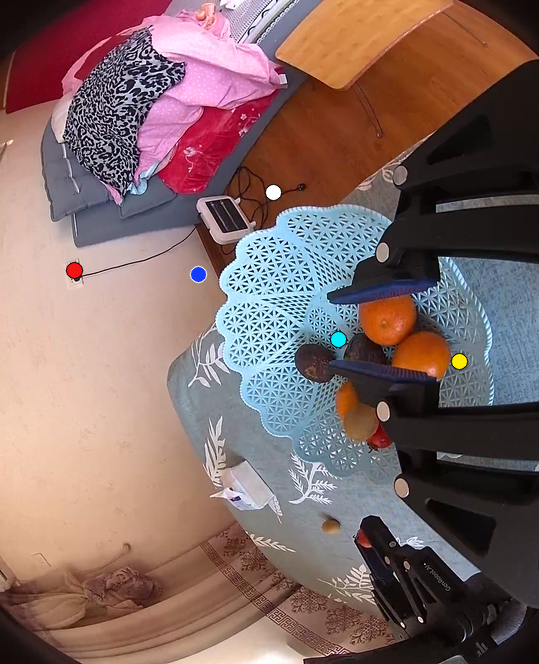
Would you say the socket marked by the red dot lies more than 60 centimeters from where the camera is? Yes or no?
yes
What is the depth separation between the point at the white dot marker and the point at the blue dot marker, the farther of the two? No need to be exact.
approx. 34 centimeters
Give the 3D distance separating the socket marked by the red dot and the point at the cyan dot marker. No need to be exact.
approx. 143 centimeters
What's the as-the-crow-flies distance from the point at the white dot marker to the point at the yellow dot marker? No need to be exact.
approx. 121 centimeters
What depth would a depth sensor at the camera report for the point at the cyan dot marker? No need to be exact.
approx. 21 centimeters
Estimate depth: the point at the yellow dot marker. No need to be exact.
approx. 13 centimeters
